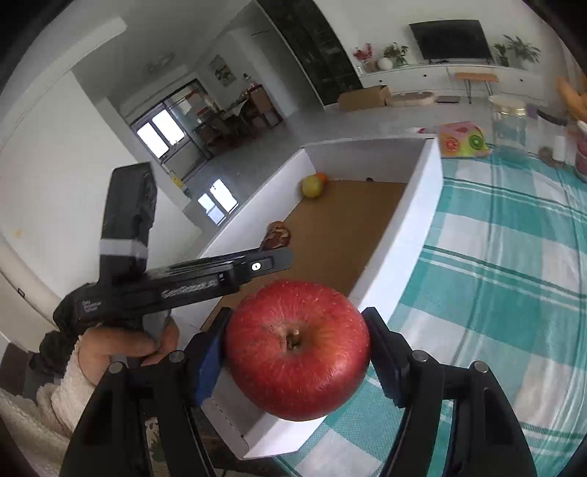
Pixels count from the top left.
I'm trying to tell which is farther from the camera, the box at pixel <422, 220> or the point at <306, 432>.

The box at pixel <422, 220>.

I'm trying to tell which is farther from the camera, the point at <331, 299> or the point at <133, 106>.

The point at <133, 106>.

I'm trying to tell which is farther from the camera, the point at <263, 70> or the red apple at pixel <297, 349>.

The point at <263, 70>.

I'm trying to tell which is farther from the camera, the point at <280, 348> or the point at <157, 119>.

The point at <157, 119>.

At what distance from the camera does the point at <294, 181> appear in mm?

About 481 millimeters.

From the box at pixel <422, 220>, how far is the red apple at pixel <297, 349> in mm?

About 260 millimeters.

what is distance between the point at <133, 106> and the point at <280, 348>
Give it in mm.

About 5403 millimeters.

